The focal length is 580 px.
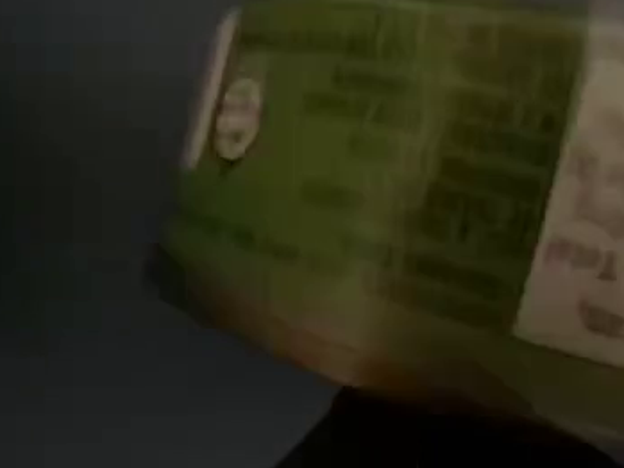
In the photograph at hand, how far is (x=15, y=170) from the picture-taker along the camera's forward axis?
0.121 meters

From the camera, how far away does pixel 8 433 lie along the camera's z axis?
0.122 meters

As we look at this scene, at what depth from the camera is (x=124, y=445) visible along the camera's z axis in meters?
0.126

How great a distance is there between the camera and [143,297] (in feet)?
0.413

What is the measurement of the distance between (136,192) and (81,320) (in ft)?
0.095

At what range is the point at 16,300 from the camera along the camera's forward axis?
12.2cm

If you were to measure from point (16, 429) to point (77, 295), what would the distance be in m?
0.030

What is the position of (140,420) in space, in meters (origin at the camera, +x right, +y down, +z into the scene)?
(-0.037, 0.040, 0.126)

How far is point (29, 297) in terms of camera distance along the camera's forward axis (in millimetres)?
122

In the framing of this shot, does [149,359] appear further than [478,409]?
Yes

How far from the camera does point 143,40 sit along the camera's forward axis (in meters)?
0.121

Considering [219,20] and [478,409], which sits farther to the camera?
[219,20]

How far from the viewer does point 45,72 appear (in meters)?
0.119

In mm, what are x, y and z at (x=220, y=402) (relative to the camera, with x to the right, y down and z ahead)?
(-20, 38, 130)

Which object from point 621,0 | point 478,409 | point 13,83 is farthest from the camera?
point 621,0

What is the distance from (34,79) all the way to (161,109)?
0.95 inches

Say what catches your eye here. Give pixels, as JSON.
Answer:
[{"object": "green paper side label", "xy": [505, 234]}]

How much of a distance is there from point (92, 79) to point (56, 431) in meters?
0.073
